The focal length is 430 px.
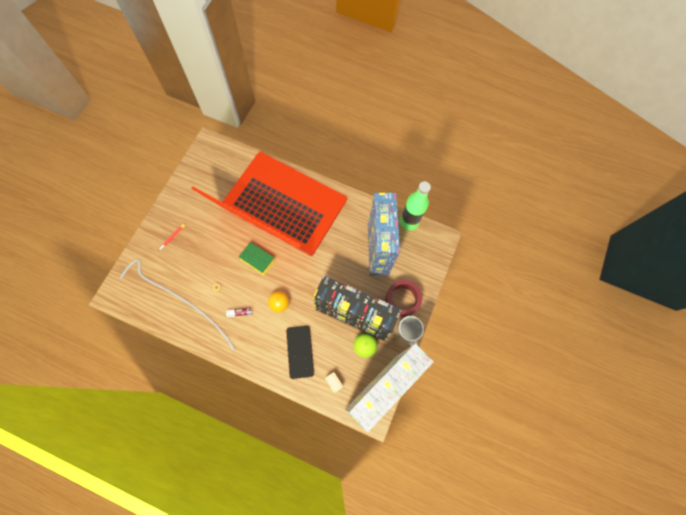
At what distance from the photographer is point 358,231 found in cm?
134.6

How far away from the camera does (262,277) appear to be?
4.233 feet

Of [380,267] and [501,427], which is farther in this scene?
[501,427]

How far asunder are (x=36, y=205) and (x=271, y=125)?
135.3cm

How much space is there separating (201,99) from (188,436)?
5.879 ft

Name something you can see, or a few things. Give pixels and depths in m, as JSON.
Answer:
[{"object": "phone", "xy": [299, 352], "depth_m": 1.217}, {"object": "sponge", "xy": [256, 258], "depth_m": 1.281}, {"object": "box", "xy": [388, 387], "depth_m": 0.923}]

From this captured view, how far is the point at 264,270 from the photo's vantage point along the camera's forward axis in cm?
127.1

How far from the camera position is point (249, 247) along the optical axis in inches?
50.85

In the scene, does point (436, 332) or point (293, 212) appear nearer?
point (293, 212)

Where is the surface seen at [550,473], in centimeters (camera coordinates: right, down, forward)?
(96.1, 100.1, 201.1)

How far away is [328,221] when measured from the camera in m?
1.341

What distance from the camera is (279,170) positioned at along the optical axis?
1391mm

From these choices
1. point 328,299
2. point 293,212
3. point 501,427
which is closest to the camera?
point 328,299

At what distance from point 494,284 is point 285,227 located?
1389mm

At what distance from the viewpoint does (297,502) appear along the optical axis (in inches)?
48.65

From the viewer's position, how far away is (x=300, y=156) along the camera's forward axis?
2.497 m

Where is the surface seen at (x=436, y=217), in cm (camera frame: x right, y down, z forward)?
(51.6, -22.1, 240.2)

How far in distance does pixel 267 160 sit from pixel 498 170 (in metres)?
1.603
